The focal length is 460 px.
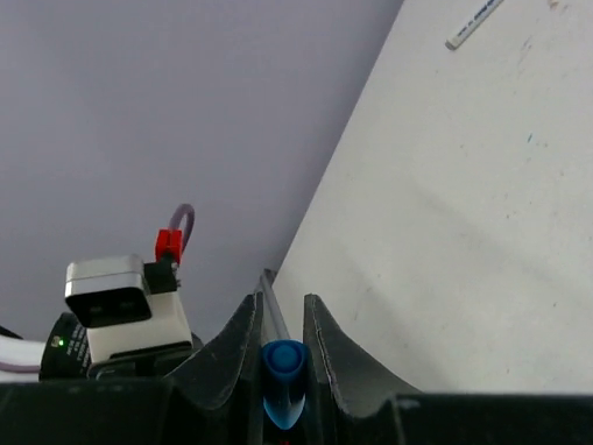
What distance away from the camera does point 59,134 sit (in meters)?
0.641

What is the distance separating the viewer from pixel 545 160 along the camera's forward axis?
1.100 feet

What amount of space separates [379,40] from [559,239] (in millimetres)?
488

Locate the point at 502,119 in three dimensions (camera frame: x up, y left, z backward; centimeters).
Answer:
(8.8, -17.5, -39.0)

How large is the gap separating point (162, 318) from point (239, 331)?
0.587ft

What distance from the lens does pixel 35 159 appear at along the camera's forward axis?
645mm

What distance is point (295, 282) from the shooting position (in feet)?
2.224

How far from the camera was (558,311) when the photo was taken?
28.8 cm

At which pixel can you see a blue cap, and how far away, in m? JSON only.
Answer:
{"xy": [282, 372], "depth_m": 0.112}

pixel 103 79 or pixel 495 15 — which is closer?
pixel 495 15

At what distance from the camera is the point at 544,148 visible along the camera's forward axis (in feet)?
1.114

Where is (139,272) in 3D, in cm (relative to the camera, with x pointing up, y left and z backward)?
(-2.7, 8.5, -24.6)

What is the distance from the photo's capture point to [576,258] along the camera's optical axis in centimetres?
28.9

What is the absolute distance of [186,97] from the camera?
663mm

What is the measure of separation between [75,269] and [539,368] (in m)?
0.284

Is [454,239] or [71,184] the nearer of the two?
[454,239]

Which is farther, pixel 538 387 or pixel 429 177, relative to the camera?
pixel 429 177

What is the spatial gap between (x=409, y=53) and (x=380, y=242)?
0.833 feet
